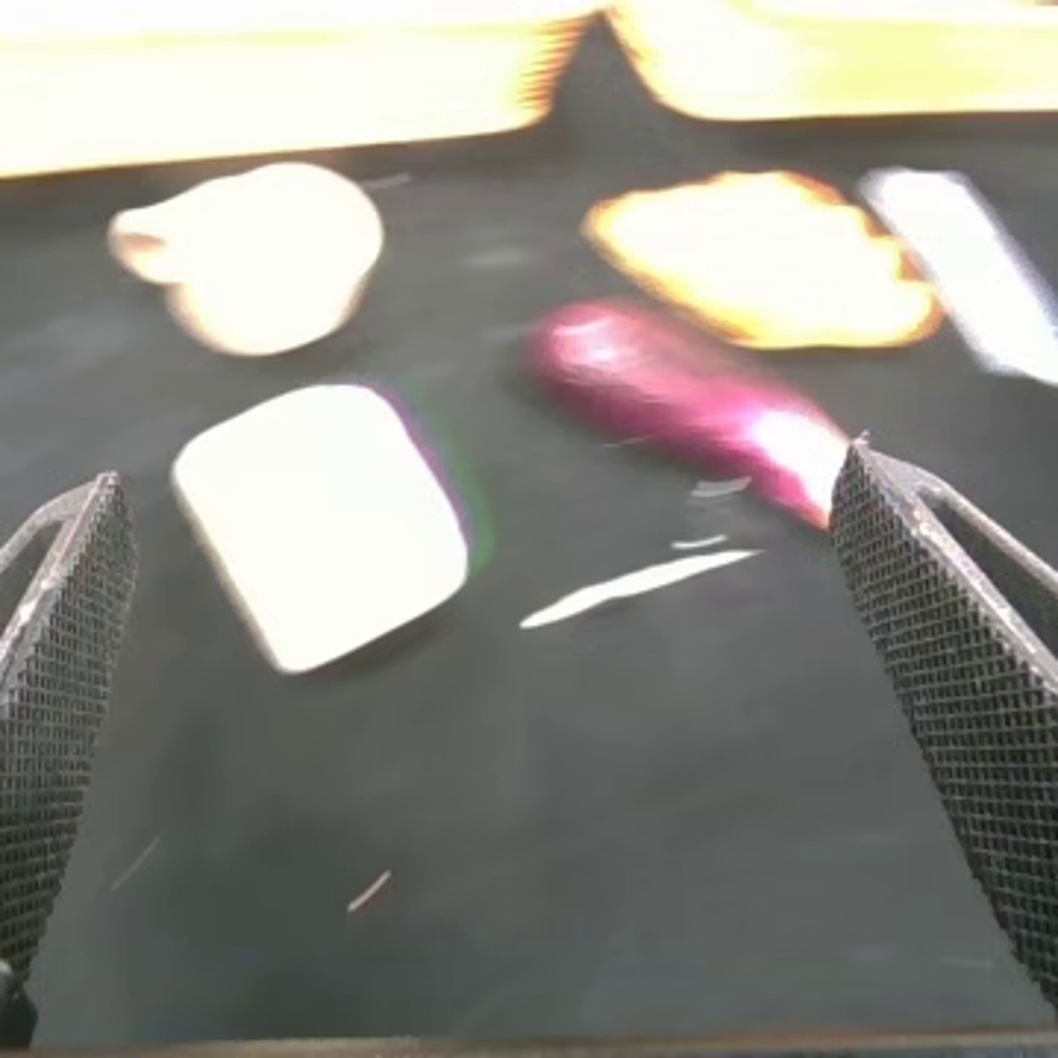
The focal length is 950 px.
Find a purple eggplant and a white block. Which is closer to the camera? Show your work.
Purple eggplant: pixel (662, 386), depth ≈ 35.9 cm
White block: pixel (310, 489), depth ≈ 30.7 cm
Depths: 30.7 < 35.9
Closer: white block
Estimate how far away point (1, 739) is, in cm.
8.3
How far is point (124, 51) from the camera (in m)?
0.32
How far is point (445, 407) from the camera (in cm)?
36.2
